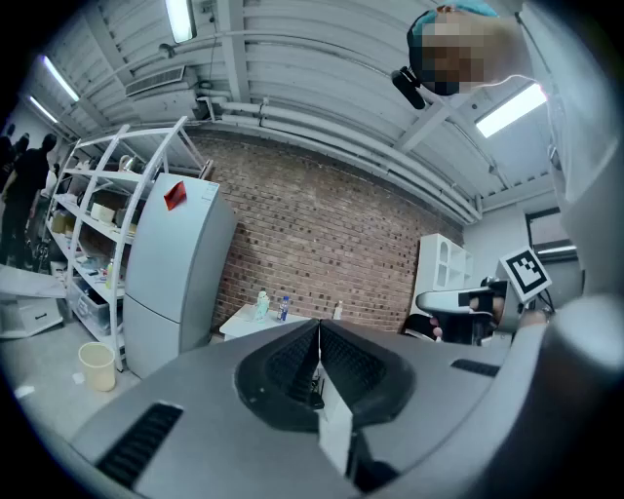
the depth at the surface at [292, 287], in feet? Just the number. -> 4.4
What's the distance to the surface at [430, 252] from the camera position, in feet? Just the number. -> 4.9
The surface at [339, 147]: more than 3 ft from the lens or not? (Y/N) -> Y.
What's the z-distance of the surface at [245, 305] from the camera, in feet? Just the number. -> 3.9
